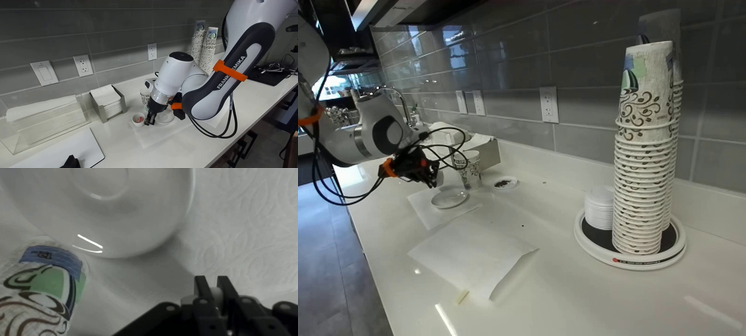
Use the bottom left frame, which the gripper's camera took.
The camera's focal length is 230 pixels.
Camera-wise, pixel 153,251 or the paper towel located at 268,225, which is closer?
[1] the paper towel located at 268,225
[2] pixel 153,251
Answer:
1
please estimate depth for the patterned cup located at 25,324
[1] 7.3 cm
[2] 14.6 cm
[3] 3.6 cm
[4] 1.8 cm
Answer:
2
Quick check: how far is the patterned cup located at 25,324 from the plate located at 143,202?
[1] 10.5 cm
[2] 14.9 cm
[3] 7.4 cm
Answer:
1
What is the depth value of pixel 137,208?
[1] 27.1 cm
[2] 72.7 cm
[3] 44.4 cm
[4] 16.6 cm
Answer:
4
